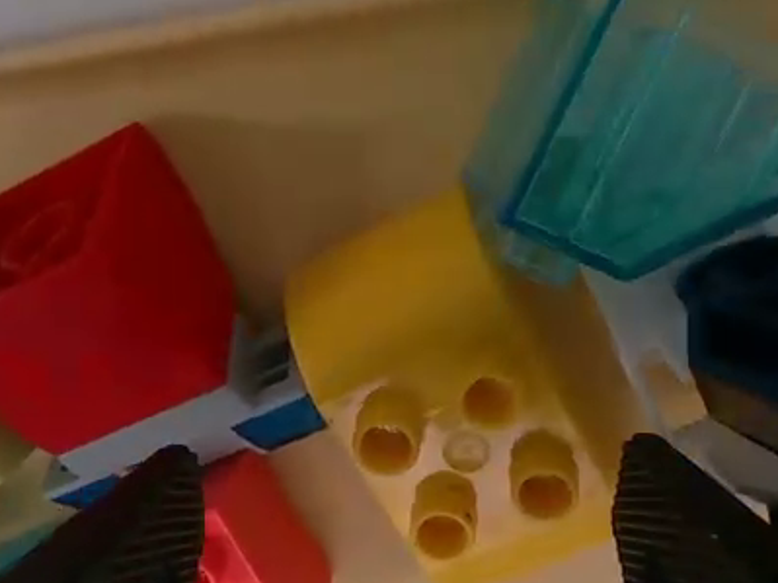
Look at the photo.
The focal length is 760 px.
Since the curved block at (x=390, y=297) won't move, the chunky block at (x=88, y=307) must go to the right in the image to meet it.
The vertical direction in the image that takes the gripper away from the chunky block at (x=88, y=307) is down.
